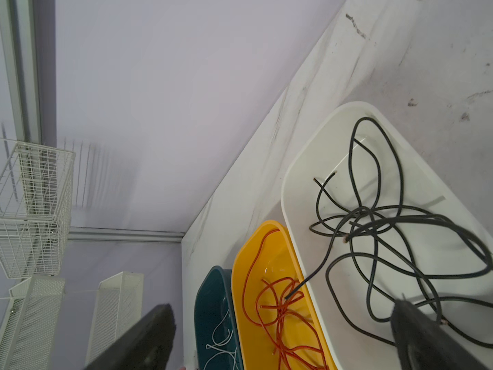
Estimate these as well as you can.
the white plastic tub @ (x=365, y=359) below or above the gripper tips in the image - below
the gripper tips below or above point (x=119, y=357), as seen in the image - above
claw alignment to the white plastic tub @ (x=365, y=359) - 8.2 cm to the right; 15.1 cm down
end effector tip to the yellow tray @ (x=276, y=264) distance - 31.5 cm
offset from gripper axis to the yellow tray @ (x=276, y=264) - 0.4 cm to the left; 21.1 cm down
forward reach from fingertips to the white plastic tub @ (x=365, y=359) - 6.2 cm
